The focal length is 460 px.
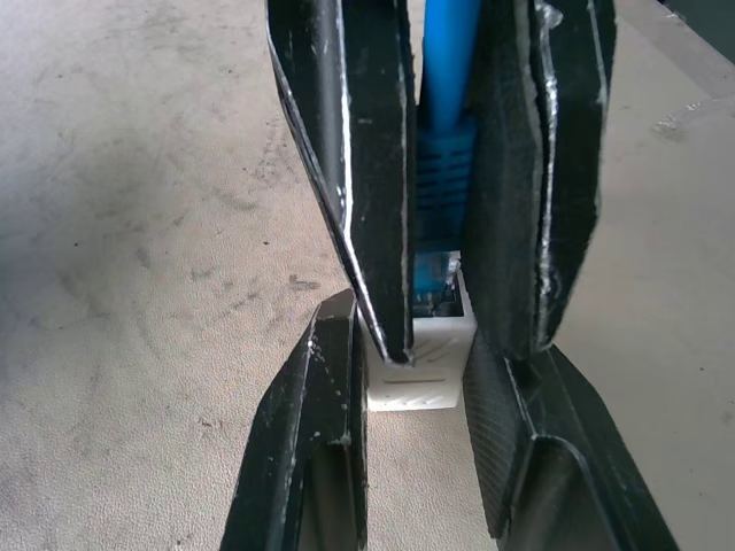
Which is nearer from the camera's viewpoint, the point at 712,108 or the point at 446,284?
the point at 446,284

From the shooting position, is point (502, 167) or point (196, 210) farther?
point (196, 210)

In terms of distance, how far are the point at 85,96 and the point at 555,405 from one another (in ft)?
0.612

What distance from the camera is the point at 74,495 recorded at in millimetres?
99

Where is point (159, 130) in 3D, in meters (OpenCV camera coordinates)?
(-0.073, -0.051, 0.157)

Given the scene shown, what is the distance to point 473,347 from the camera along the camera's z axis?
80 millimetres

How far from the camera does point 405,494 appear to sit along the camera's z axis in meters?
0.095

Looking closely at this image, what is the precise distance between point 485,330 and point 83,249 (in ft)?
0.399

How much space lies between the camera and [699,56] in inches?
6.53

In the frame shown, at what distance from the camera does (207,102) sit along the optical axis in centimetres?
16.5

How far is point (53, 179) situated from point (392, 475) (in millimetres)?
140

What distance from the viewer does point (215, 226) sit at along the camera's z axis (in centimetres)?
13.6

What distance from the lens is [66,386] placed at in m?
0.111

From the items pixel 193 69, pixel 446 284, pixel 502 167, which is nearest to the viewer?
pixel 502 167

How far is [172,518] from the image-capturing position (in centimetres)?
9.6

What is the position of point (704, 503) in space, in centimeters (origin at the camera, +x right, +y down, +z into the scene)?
(7.1, 4.8, 9.4)

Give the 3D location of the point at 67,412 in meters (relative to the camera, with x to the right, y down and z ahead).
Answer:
(-0.072, 0.033, 0.108)

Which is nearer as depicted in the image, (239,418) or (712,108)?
(239,418)

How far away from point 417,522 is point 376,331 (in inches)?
2.23

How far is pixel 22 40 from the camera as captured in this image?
7.10 inches

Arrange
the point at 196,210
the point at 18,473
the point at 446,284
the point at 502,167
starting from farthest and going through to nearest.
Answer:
1. the point at 196,210
2. the point at 18,473
3. the point at 446,284
4. the point at 502,167

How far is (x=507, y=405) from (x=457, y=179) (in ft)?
0.106

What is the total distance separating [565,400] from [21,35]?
0.778ft
